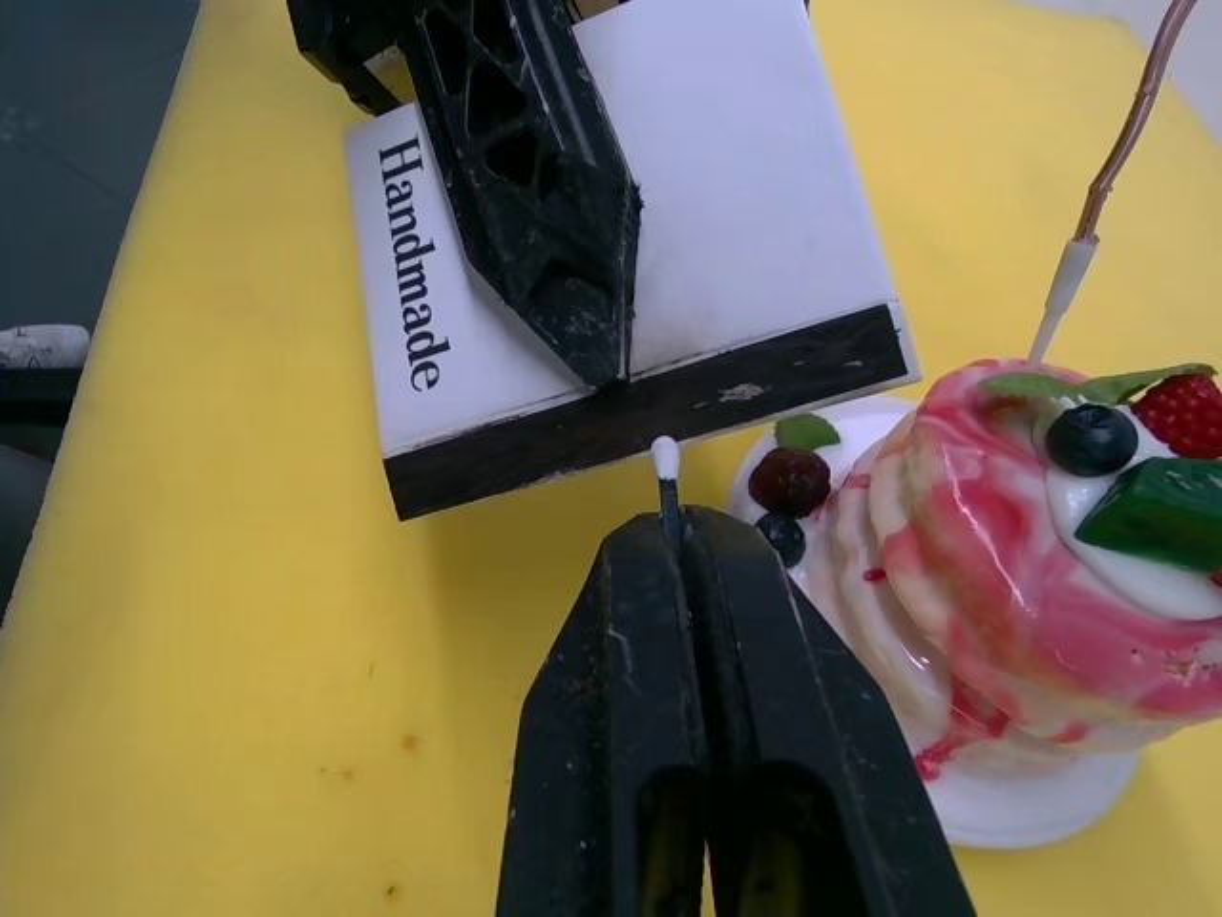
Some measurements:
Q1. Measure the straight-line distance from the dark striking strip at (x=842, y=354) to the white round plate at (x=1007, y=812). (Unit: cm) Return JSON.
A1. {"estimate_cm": 13}

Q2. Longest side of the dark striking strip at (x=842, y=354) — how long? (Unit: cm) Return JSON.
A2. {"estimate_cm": 8}

